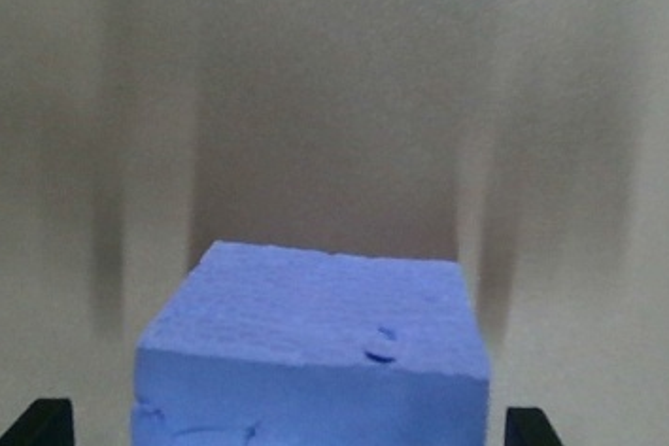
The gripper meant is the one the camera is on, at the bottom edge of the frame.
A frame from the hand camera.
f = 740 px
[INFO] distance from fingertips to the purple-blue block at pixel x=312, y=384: 5.3 cm
